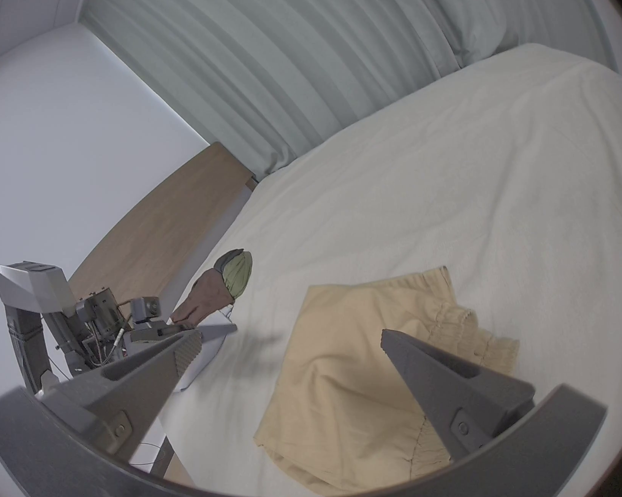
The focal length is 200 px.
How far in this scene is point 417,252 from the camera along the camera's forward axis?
27.1cm

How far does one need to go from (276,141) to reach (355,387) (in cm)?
136.7

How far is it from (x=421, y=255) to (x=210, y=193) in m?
1.234

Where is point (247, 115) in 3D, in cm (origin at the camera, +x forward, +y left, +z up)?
(107.8, 40.3, 86.3)

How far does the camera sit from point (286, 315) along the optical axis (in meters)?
0.365

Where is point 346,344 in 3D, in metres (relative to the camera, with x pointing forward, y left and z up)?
(0.232, -0.045, -0.118)

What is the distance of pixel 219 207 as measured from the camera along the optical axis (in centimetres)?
116.4

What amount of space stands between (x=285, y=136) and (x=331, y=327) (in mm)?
1237

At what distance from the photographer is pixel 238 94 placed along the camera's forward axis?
97.7 centimetres

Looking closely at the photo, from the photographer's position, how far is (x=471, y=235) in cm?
22.6

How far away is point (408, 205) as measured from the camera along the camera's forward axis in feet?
1.123

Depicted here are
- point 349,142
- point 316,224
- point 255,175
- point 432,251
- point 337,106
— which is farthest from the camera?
point 255,175

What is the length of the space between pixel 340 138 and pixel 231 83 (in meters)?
0.773

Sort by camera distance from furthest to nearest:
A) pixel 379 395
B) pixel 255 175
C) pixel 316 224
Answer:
pixel 255 175 → pixel 316 224 → pixel 379 395

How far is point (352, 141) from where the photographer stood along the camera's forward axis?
2.576ft

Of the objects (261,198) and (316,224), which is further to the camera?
(261,198)

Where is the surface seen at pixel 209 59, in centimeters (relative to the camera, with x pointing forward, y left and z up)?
(77.8, 58.2, 113.5)

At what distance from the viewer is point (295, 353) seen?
0.847 feet

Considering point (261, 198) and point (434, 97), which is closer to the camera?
point (434, 97)

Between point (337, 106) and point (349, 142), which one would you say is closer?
point (349, 142)

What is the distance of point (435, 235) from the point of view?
0.267 metres

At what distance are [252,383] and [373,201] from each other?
1.402 ft

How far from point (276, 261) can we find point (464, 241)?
41.2 centimetres
